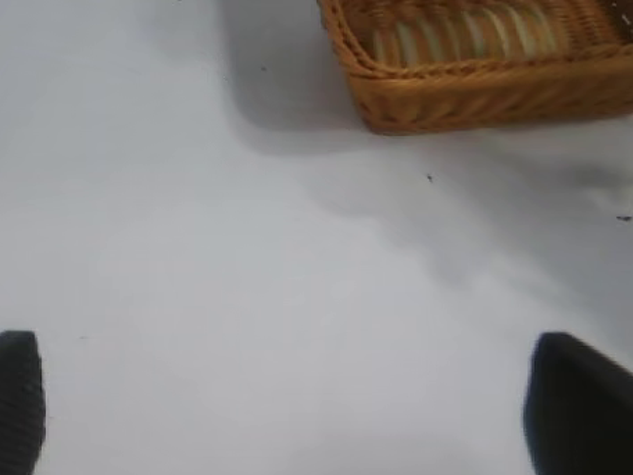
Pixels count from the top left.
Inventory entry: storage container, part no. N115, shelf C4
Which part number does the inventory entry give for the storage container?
N115
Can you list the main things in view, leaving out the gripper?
a brown basket and a white surface
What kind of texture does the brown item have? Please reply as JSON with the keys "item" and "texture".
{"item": "basket", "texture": "woven"}
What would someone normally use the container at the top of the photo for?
holding or carrying items
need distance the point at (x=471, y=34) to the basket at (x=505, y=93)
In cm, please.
Approx. 10.1 centimeters
